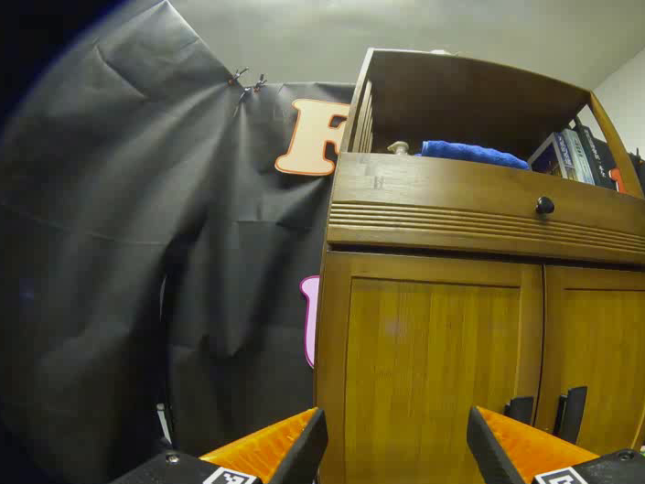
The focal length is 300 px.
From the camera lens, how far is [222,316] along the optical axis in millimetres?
654

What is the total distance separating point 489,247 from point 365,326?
0.17 metres

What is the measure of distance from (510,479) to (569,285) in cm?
33.1

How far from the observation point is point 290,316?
690mm

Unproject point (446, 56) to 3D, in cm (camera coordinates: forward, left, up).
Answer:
(47.5, -22.5, 47.3)

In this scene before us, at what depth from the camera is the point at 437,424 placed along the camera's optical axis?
0.25 meters

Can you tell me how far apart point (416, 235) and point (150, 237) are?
515mm

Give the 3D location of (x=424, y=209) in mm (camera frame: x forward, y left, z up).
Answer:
(325, -118, 44)

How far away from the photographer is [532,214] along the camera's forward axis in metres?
0.30

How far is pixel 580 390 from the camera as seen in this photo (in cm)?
19.2

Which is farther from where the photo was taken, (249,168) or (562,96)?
(249,168)

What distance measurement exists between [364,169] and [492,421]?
1.104 feet

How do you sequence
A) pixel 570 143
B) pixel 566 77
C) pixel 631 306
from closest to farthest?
pixel 631 306, pixel 570 143, pixel 566 77

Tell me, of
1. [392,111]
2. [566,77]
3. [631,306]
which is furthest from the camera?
[566,77]

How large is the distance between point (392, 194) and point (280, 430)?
0.30 metres

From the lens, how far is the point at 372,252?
331 millimetres

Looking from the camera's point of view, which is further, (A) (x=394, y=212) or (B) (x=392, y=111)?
(B) (x=392, y=111)

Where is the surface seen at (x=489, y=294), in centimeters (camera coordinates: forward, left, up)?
(28.7, -18.7, -6.6)

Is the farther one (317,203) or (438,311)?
(317,203)

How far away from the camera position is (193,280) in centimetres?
62.8

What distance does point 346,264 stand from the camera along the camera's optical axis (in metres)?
0.33

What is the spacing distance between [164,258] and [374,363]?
489 millimetres

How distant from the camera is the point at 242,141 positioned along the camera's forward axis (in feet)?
2.70
